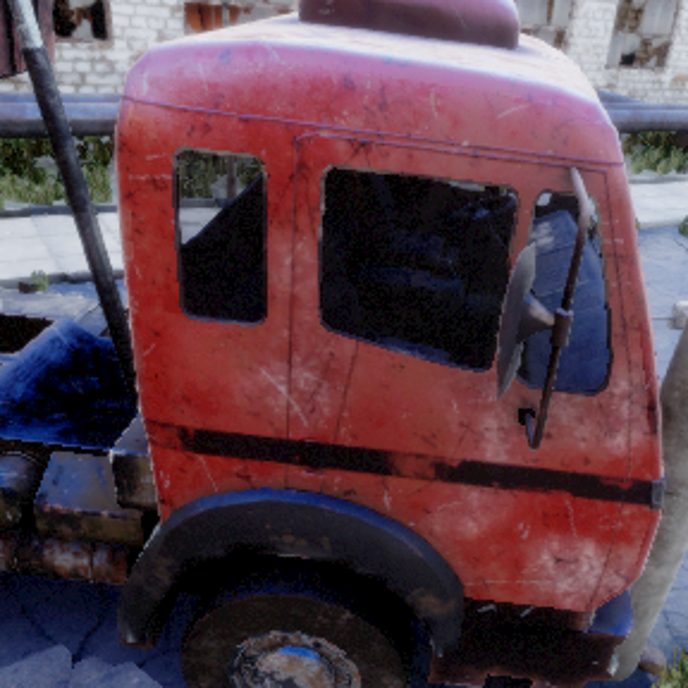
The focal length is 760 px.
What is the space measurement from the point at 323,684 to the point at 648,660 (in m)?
2.47

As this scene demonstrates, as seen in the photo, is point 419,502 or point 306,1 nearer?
point 419,502

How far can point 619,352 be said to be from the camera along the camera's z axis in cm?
290

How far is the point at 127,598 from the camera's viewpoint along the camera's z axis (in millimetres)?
3795

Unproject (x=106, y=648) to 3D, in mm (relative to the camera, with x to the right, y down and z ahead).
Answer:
(-1579, 2062, 5073)

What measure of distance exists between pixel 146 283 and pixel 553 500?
1902mm

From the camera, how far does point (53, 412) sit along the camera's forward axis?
4.77 m

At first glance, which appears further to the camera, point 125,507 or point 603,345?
point 125,507

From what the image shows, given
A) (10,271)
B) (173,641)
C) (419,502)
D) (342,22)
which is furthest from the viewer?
(10,271)

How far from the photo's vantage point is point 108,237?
1268 cm

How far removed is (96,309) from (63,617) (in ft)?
7.85

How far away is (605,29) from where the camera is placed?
24.9 metres

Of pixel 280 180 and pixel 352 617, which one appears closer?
pixel 280 180

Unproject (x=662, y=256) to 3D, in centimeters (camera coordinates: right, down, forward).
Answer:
(586, -153, 1378)

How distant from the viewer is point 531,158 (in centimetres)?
272

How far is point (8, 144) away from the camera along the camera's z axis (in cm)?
1548

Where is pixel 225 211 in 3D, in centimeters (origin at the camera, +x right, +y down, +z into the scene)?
(-62, -68, 440)

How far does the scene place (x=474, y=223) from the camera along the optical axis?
4975mm

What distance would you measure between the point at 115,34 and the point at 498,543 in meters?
18.4

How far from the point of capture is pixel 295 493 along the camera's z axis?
11.2 ft

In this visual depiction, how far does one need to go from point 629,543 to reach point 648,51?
2915 centimetres

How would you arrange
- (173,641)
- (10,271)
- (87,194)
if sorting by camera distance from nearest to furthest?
(87,194) < (173,641) < (10,271)

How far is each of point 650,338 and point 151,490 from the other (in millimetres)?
2404
